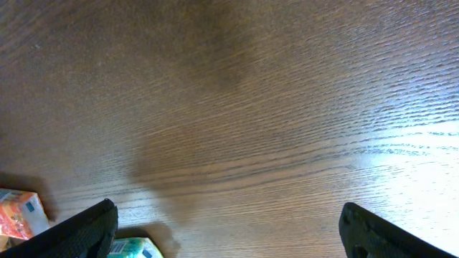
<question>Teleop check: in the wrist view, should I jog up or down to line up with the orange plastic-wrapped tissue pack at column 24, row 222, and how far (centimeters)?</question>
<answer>13.3 down</answer>
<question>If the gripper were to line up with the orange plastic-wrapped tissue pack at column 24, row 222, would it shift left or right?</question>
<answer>left</answer>
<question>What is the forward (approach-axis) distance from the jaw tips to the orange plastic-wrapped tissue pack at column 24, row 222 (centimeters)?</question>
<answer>11.8</answer>
